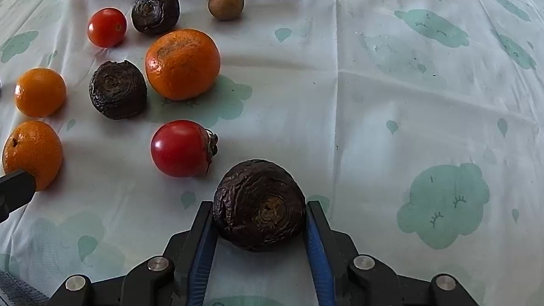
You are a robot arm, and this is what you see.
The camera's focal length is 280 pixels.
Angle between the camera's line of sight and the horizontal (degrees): 65
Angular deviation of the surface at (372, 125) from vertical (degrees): 90
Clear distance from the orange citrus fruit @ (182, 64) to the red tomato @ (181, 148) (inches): 0.8
